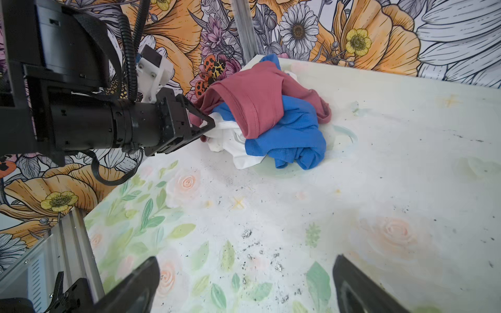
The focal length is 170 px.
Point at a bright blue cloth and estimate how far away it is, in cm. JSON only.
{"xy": [294, 140], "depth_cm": 30.6}
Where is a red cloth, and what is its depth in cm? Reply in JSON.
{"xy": [251, 91], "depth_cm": 32.0}
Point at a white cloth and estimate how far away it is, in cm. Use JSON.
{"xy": [225, 137], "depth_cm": 37.0}
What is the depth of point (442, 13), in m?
0.31
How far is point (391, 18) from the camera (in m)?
0.36
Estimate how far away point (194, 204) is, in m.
0.36
